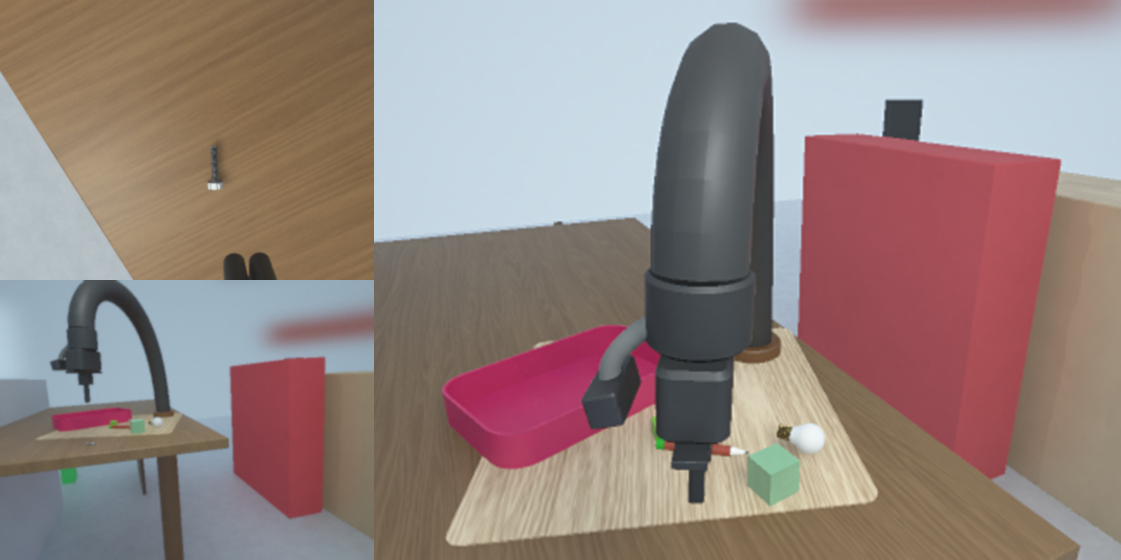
Q: Could you estimate how far the bolt at (x=215, y=171) is from the camera in cm? Round it. Answer in a sentence.
A: The bolt at (x=215, y=171) appears at a camera distance of 19 cm.
Q: Could you estimate how far the spot at (x=209, y=258) is from the camera in cm? Round it. Answer in a sentence.
A: The spot at (x=209, y=258) appears at a camera distance of 21 cm.
Q: Could you estimate how far the spot at (x=180, y=62) is from the camera in cm? Round it. Answer in a sentence.
A: The spot at (x=180, y=62) appears at a camera distance of 19 cm.
